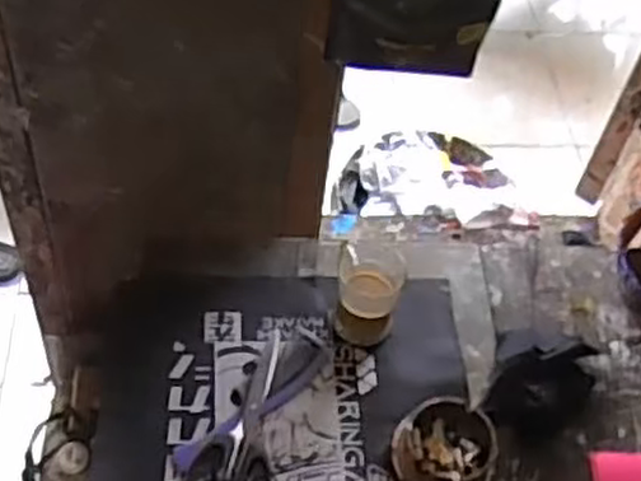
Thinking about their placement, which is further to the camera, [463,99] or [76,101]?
[463,99]

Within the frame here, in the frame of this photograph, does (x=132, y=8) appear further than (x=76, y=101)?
No

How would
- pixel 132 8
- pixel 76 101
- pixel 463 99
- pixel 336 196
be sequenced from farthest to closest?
pixel 463 99
pixel 336 196
pixel 76 101
pixel 132 8

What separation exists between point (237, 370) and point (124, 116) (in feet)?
0.949

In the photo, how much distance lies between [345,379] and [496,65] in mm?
1506

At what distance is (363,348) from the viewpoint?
3.051 feet

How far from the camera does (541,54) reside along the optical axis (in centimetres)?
220.2

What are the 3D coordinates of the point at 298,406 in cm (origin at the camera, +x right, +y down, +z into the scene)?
(-2.2, 16.4, 88.7)

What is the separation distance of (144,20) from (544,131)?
1447 mm

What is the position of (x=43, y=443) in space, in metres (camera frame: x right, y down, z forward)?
(-0.382, 0.280, 1.224)

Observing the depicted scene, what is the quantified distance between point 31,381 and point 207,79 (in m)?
0.906

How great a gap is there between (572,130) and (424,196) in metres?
0.762

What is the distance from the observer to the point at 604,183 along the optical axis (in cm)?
123.2

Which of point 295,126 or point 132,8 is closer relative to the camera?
point 132,8

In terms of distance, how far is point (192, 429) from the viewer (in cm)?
85.8

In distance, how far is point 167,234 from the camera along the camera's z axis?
95.9cm

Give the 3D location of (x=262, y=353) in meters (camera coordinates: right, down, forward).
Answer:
(-0.059, 0.116, 0.919)

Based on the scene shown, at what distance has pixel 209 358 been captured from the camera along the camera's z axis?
2.994 ft

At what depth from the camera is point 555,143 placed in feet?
6.828

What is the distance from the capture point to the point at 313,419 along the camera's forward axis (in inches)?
34.68

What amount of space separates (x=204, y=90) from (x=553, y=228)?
0.590 m

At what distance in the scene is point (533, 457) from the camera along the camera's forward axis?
2.895ft

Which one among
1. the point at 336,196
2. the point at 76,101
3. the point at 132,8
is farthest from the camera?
the point at 336,196
